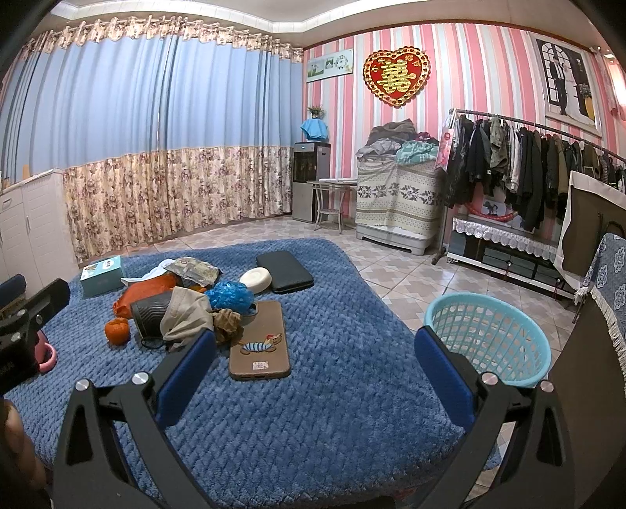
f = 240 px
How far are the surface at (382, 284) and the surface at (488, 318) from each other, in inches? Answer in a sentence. A string stretched from the surface at (382, 284) to the surface at (488, 318) would measure 45.1 inches.
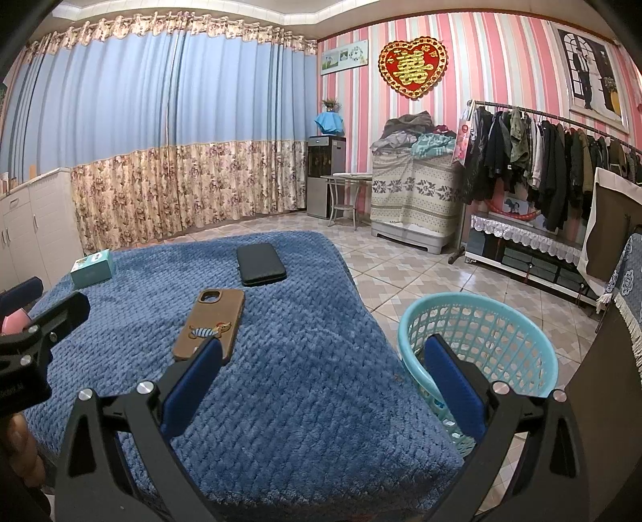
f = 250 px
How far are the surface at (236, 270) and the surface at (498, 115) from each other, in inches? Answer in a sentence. A string stretched from the surface at (236, 270) to the surface at (498, 115) would measure 80.1 inches.
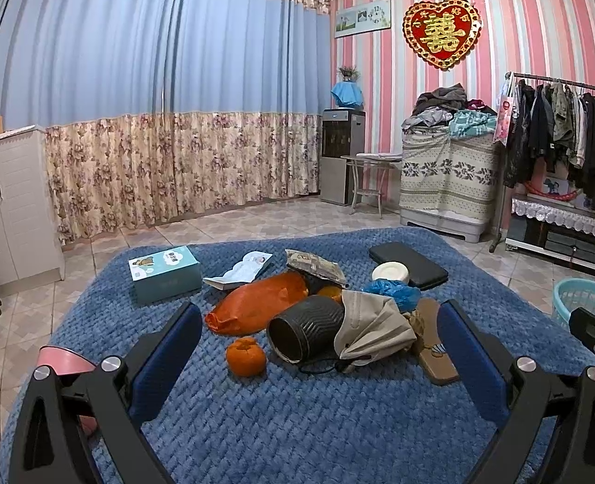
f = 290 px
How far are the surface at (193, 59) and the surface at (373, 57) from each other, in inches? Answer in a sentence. A string stretched from the surface at (193, 59) to the surface at (373, 57) would measure 74.0 inches.
